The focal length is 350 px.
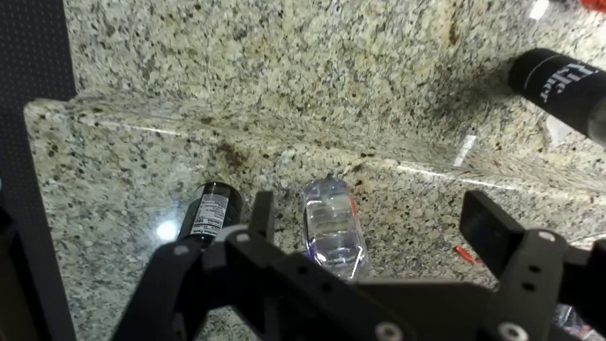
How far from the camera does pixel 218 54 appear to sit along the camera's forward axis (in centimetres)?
48.3

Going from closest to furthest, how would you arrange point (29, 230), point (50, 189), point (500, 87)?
point (50, 189), point (500, 87), point (29, 230)

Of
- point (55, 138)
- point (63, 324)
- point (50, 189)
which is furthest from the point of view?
point (63, 324)

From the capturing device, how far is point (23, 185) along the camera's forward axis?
1594mm

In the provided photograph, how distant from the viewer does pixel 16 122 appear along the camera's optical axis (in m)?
1.433

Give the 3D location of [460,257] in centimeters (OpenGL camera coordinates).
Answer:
(25.2, -14.0, -56.3)

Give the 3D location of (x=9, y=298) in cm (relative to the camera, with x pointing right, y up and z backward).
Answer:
(-149.7, -64.4, -175.9)

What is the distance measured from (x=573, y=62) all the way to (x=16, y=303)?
2.454 meters

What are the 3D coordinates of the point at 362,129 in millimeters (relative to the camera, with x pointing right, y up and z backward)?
(92, 67, -558)

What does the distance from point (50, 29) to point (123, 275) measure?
3.804 feet

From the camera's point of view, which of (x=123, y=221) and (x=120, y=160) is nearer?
(x=120, y=160)

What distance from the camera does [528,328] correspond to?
70 mm

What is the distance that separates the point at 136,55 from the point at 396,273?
514 millimetres

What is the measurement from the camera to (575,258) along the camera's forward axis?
0.370 feet

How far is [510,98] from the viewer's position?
54.3 cm

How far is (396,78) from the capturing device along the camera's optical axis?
51.6cm

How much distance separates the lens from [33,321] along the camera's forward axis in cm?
198.7

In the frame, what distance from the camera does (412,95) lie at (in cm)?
53.2

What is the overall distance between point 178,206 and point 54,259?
71.96 inches

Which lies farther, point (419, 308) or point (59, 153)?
point (59, 153)

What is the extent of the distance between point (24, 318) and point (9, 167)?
36.49 inches

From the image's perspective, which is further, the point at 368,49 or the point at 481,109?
the point at 481,109

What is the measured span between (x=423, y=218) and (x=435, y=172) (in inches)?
3.02
